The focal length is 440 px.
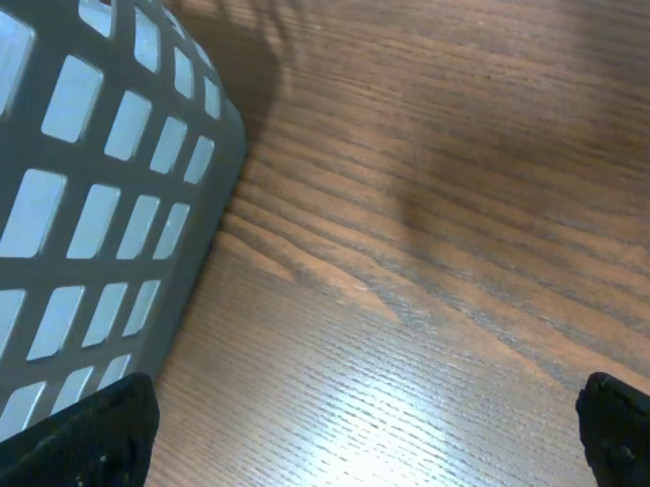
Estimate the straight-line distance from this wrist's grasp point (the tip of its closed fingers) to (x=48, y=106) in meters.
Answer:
0.106

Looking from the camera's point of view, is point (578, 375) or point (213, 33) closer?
point (578, 375)

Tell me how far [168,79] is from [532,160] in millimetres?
157

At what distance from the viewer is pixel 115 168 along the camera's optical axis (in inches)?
5.76

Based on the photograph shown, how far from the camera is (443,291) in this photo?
0.206 meters

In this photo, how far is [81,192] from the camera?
0.137m

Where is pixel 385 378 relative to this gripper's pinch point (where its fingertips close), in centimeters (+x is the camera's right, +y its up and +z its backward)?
(2.2, -3.1, -11.6)

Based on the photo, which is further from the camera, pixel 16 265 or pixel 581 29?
pixel 581 29

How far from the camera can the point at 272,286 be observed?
0.233m

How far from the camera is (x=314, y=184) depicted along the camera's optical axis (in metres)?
0.231

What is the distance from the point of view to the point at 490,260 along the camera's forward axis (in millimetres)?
200

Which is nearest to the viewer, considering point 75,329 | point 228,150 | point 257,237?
point 75,329

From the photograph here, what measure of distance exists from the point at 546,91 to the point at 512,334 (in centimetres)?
11.5

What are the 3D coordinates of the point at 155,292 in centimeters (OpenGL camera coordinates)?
(-7.5, -2.2, -20.1)

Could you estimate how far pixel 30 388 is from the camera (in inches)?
5.96

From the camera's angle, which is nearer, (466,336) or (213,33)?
(466,336)

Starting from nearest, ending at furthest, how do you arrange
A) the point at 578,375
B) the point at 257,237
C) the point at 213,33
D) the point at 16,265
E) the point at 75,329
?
the point at 16,265 → the point at 75,329 → the point at 578,375 → the point at 257,237 → the point at 213,33

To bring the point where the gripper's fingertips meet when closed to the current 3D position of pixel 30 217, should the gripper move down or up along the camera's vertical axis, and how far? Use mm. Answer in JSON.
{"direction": "up", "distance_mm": 41}

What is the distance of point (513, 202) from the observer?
0.199 metres

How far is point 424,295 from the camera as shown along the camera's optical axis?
208 mm

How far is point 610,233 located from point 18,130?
0.215 meters

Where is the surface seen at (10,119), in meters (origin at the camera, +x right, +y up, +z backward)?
(-0.074, 0.029, -0.109)

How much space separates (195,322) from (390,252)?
0.373 ft

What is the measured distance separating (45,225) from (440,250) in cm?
15.5

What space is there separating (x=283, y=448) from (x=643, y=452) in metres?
0.187

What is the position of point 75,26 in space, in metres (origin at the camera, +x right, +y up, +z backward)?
(-0.063, 0.055, -0.117)

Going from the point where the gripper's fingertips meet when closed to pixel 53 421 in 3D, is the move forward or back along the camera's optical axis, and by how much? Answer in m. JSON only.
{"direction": "back", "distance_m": 0.017}
